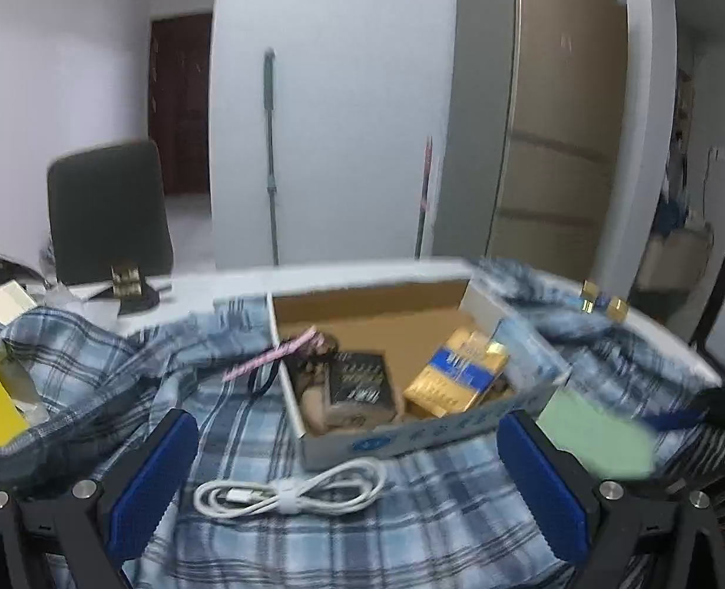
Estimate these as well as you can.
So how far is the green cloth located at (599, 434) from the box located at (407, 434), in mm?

Around 138 millimeters.

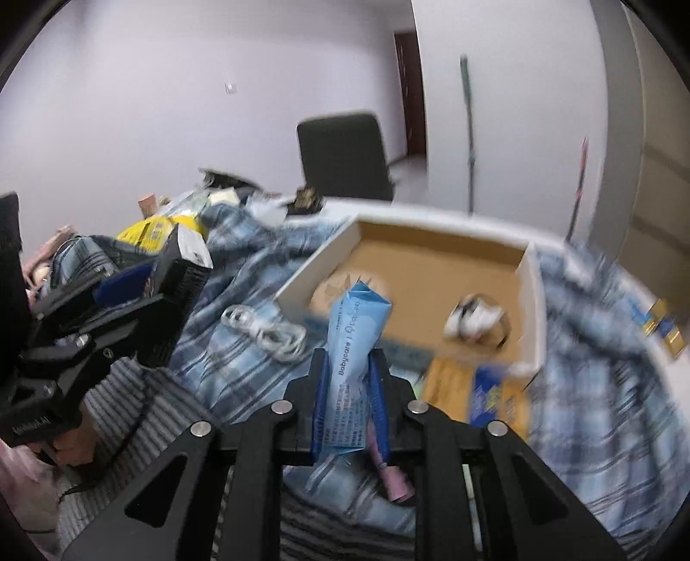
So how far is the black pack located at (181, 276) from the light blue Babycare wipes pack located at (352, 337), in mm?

Around 77 millimeters.

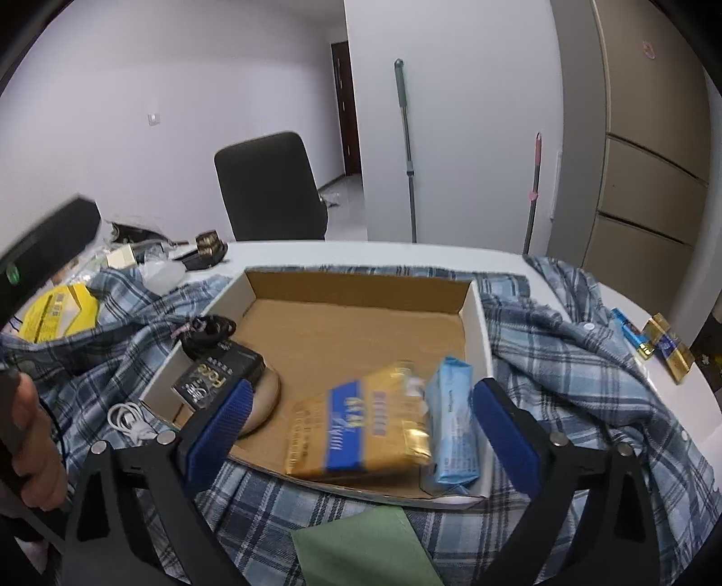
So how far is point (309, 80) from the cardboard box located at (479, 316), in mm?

Around 3598 millimeters.

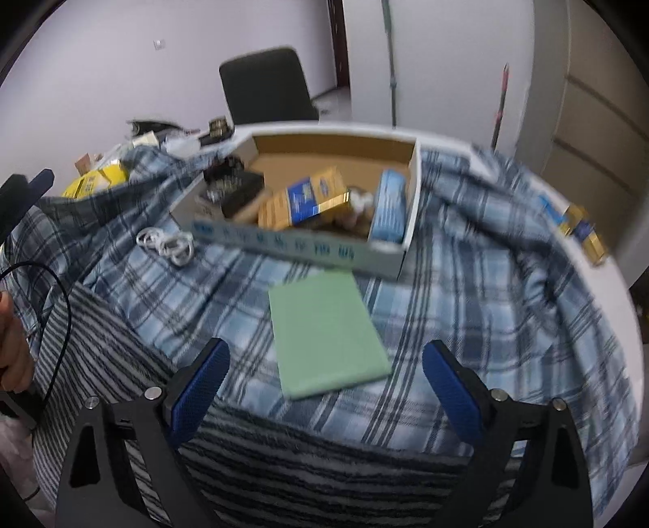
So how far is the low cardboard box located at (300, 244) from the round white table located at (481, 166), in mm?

Around 313 millimeters.

